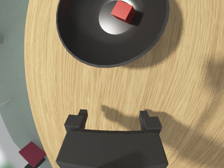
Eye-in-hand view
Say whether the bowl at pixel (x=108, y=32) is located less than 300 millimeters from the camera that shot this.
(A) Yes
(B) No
A
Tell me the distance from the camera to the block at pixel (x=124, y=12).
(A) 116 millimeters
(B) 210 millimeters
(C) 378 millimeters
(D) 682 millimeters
A
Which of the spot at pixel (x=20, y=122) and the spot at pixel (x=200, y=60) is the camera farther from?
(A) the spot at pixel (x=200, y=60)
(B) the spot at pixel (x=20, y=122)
B
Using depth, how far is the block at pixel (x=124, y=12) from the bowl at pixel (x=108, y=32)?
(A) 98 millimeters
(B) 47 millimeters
B
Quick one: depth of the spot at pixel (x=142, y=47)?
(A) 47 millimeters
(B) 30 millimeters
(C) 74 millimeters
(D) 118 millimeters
D
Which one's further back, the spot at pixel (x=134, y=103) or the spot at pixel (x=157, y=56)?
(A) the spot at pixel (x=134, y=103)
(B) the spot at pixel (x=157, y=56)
A
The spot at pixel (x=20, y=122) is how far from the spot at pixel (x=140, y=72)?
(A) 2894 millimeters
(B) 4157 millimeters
A
